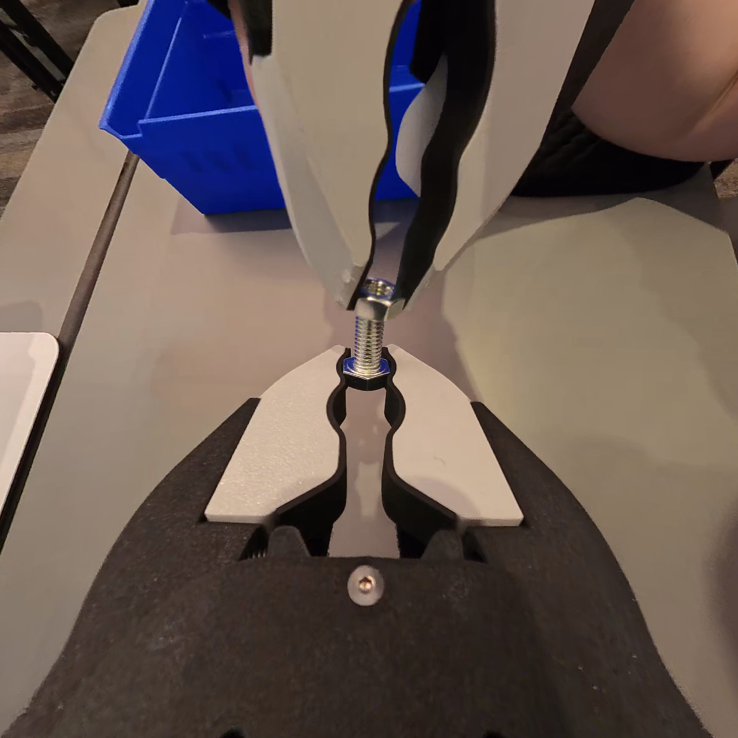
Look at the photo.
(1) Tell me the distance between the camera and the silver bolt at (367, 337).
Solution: 102mm
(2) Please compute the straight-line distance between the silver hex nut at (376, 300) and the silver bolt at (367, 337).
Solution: 14mm
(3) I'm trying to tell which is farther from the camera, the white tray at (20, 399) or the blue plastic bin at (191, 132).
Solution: the white tray
